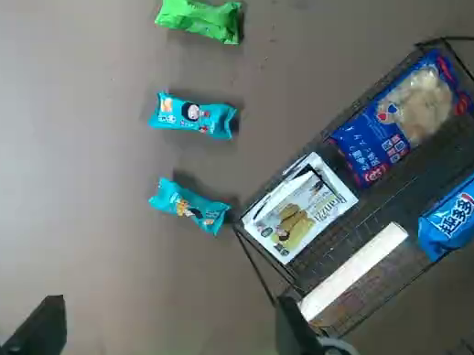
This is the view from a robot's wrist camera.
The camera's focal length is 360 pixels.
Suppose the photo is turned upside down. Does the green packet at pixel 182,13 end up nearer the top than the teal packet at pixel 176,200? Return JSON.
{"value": "no"}
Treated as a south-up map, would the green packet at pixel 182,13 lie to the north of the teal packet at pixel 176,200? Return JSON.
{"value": "no"}
